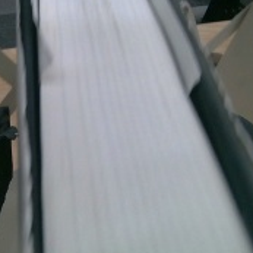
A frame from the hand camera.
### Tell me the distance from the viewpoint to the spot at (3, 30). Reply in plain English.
The spot at (3, 30) lies at roughly 1.281 m from the camera.

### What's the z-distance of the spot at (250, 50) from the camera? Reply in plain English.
The picture puts the spot at (250, 50) at a depth of 0.243 m.

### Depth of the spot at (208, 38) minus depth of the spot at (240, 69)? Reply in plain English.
From the viewpoint, the spot at (208, 38) is farther than the spot at (240, 69) by approximately 0.204 m.

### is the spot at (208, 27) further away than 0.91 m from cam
no

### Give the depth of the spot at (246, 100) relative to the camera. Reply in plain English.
Along the camera's viewing axis, the spot at (246, 100) is 0.259 m out.

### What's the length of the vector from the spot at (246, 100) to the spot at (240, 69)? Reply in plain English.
distance from the spot at (246, 100) to the spot at (240, 69) is roughly 0.024 m

